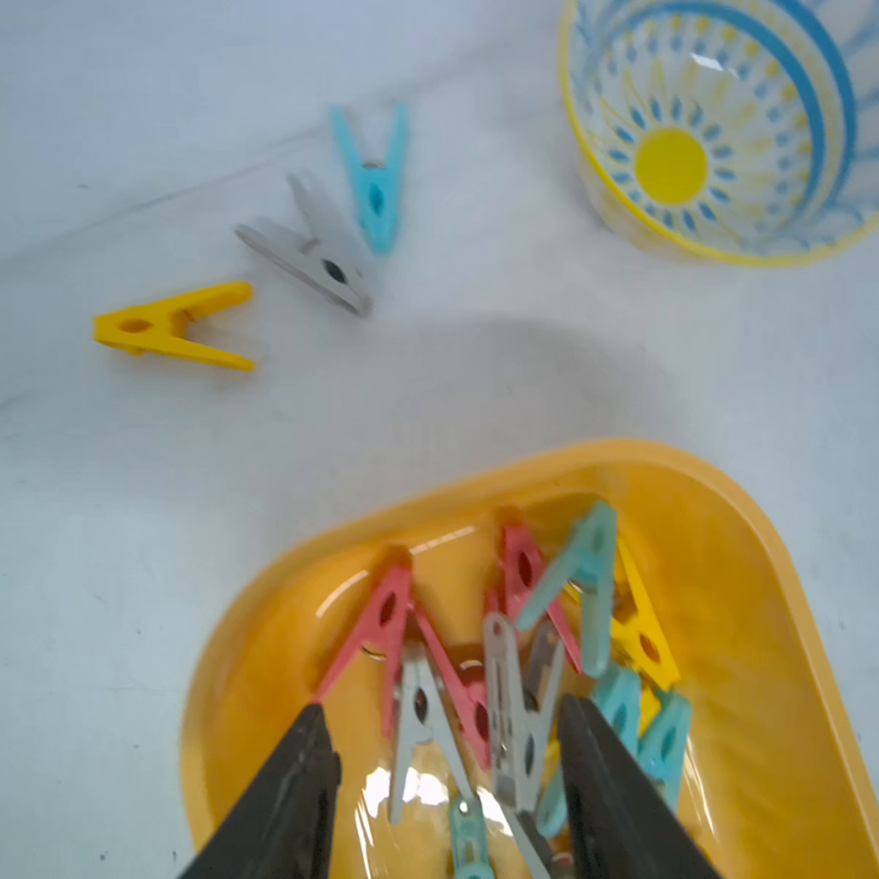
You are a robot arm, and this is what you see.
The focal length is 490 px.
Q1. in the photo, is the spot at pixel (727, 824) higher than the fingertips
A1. No.

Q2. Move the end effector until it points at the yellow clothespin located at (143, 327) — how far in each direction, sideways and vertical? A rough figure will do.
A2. Centering the claw on the yellow clothespin located at (143, 327) means moving it 10 cm left and 4 cm up.

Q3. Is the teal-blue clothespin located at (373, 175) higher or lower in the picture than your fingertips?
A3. The teal-blue clothespin located at (373, 175) is higher in the picture.

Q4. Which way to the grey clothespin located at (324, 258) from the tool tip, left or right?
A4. To reach the grey clothespin located at (324, 258), the hand has to go left.

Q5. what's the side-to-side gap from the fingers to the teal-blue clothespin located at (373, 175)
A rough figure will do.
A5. The left/right displacement of the teal-blue clothespin located at (373, 175) relative to the tool tip is 2 cm left.

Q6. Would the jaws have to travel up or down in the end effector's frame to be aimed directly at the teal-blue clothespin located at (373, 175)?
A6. For pointing at the teal-blue clothespin located at (373, 175), the required vertical shift in gripper coordinates is up.

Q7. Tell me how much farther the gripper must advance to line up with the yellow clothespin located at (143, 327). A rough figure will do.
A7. Only counting the approach direction, the yellow clothespin located at (143, 327) is forward of the fingertip plane by 11 cm.

